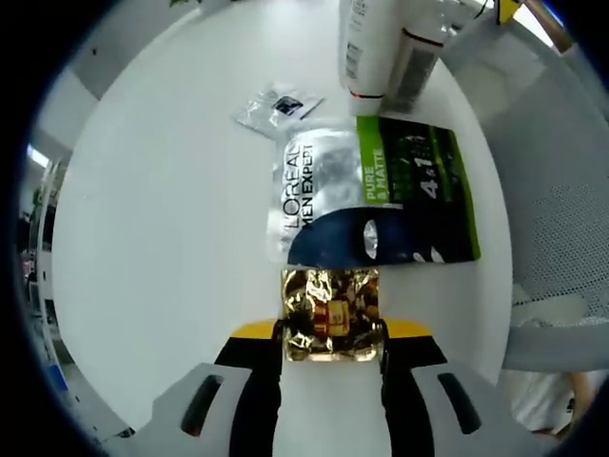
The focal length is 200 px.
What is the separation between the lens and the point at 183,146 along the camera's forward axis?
0.495 ft

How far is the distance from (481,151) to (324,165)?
159 millimetres

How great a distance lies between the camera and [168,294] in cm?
12.8

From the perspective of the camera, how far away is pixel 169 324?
123mm

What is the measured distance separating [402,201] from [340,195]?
0.04 m

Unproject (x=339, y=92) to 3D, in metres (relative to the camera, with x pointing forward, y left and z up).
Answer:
(0.154, -0.014, 0.132)

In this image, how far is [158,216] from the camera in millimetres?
139

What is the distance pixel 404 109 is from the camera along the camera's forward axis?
0.15 meters

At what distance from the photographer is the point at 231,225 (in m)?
0.14

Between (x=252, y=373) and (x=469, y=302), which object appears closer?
(x=252, y=373)

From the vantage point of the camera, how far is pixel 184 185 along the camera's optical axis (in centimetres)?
14.3

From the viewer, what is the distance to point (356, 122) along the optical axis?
0.14 meters

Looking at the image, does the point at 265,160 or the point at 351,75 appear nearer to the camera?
the point at 351,75

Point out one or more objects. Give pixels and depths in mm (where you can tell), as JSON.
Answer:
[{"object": "white table", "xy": [162, 238], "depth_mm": 136}, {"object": "small clear sachet", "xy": [276, 108]}]

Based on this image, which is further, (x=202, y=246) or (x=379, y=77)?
(x=202, y=246)

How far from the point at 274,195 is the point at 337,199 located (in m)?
0.04

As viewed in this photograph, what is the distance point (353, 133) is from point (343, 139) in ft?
0.03

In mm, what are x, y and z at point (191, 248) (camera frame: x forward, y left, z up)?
(134, 104, -11)
